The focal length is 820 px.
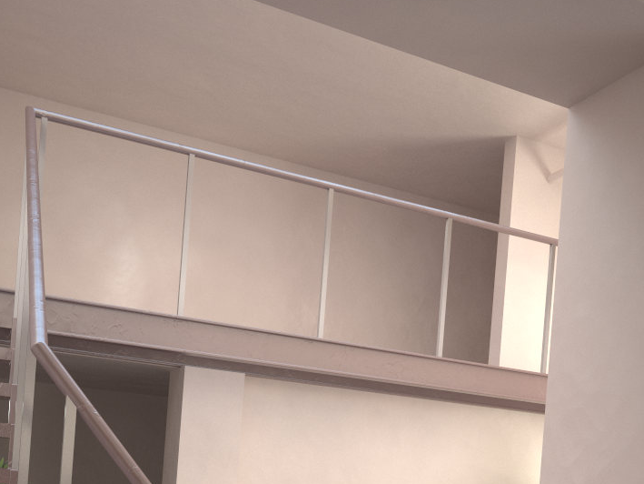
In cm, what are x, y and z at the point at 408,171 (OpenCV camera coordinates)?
(81, -62, 812)

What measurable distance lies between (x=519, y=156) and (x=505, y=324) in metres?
1.36

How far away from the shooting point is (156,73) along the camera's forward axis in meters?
6.83

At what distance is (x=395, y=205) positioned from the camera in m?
5.62

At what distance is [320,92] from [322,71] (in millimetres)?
324

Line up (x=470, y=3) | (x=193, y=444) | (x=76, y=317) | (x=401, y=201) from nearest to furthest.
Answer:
(x=470, y=3) < (x=76, y=317) < (x=193, y=444) < (x=401, y=201)

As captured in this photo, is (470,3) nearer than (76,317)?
Yes

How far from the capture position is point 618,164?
176 cm

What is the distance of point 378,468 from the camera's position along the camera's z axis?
5.91 meters

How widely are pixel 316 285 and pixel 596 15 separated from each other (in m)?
6.49

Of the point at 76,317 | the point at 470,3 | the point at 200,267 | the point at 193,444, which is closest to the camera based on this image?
the point at 470,3

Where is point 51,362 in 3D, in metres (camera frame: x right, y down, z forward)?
(-0.80, 0.35, 2.50)

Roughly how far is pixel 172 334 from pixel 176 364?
69 cm

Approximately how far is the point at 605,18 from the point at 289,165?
21.8 feet

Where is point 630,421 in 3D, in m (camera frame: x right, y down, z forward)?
(0.60, 0.33, 1.53)

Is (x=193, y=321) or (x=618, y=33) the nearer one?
(x=618, y=33)

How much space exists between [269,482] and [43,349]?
3.37 m

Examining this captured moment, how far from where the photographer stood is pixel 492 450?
6318mm

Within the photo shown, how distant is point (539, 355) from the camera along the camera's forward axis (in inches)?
267

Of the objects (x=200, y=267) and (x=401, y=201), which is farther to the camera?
(x=200, y=267)

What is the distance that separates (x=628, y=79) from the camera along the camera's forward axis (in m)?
1.80

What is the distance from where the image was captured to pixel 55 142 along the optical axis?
7444 mm

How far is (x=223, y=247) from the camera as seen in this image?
7.78 m
